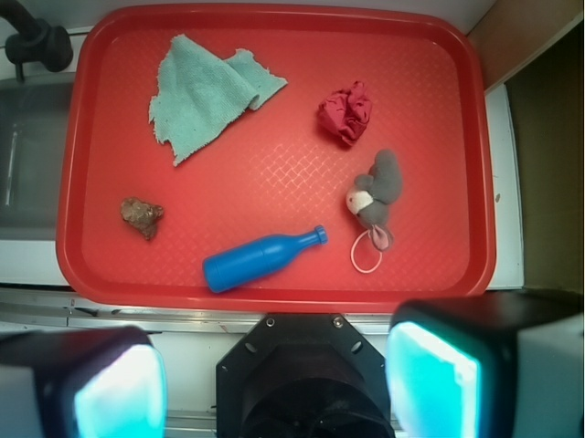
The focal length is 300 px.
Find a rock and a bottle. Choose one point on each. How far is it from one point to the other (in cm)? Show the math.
Rock: pixel (143, 217), depth: about 25.3 cm
Bottle: pixel (261, 262), depth: about 25.0 cm
Gap in the image plane: about 10.7 cm
Depth gap = 25.3 - 25.0 = 0.3 cm
Straight-line distance = sqrt(gap in the image plane^2 + depth gap^2) = sqrt(10.7^2 + 0.3^2) = 10.7 cm
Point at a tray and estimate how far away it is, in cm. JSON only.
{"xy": [273, 173], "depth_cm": 28.5}
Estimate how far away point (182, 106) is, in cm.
28.8
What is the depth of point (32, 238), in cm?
28.2
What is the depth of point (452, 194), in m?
0.284
